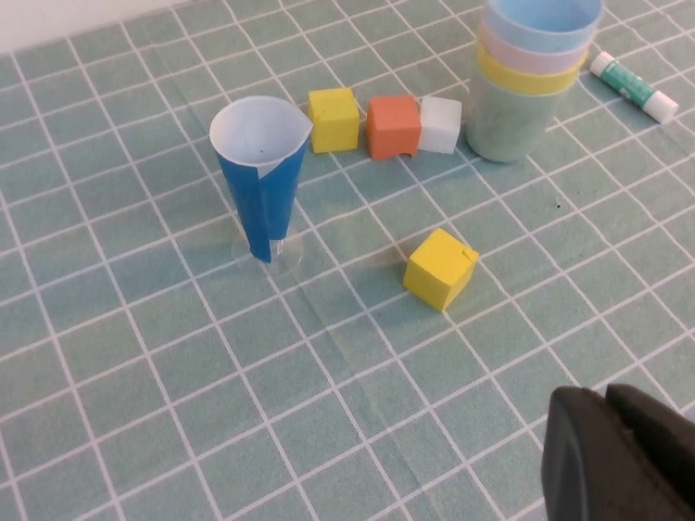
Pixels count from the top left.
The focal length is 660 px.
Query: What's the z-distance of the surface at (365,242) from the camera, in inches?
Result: 19.5 in
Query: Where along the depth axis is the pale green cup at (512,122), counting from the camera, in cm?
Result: 49.4 cm
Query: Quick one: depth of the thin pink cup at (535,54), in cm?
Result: 43.8 cm
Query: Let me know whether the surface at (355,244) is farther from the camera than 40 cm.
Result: Yep
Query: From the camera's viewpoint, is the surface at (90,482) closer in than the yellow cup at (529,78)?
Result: Yep
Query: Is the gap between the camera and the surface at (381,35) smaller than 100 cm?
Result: Yep
